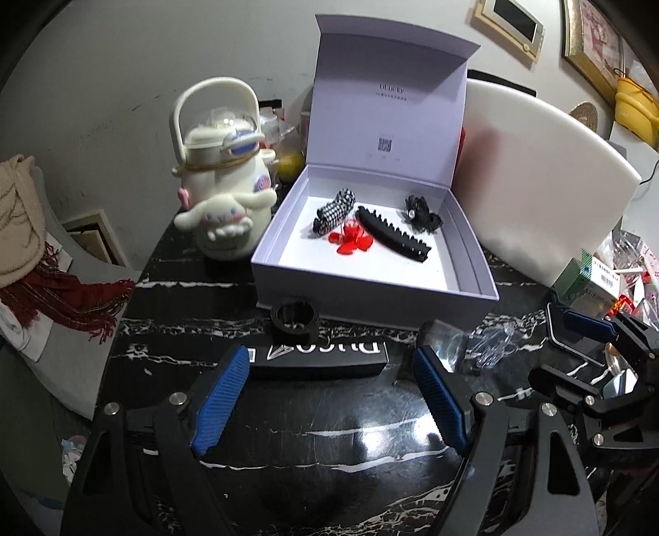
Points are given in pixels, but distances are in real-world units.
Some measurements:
<question>What's the distance between the spot at pixel (460, 170) and the spot at pixel (205, 154)?</question>
<answer>39.6 cm</answer>
<question>What's the length of the vector from the spot at pixel (325, 329) to the spot at pixel (205, 432)?</question>
<answer>17.2 cm</answer>
<question>The spot at pixel (270, 64) closer than 20 cm to the lens? Reply YES or NO.</question>
<answer>NO</answer>
<question>Distance of the spot at pixel (205, 154) from the lens?</question>
<answer>18.4 cm</answer>
<question>How far does the camera sit from the spot at pixel (205, 432)?</question>
<answer>6.2 cm</answer>
